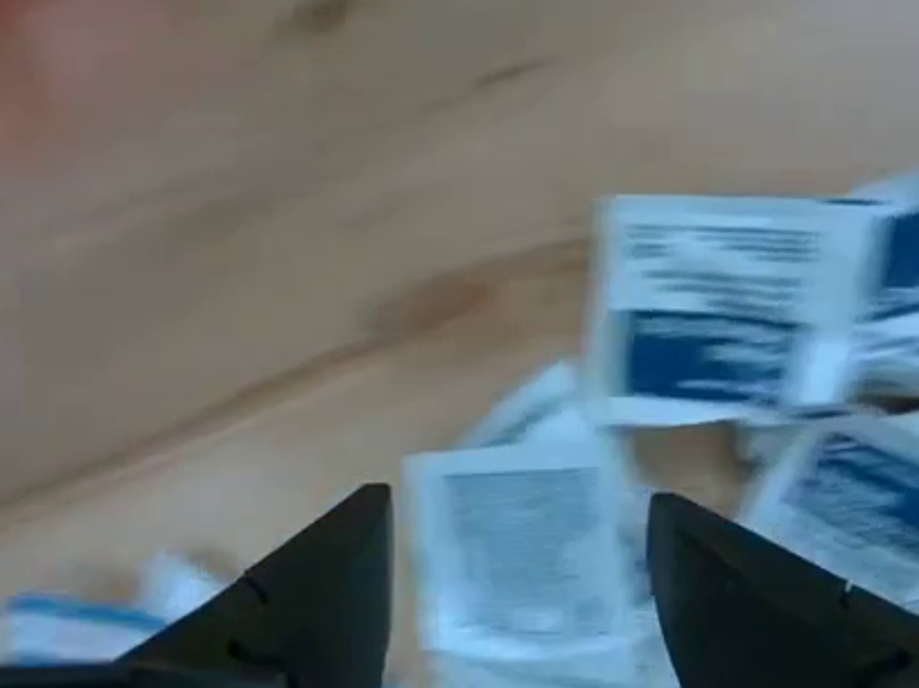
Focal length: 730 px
> Check the distance from my fingertips to the grey-printed sachet @ (509,544).
around 1.9 in
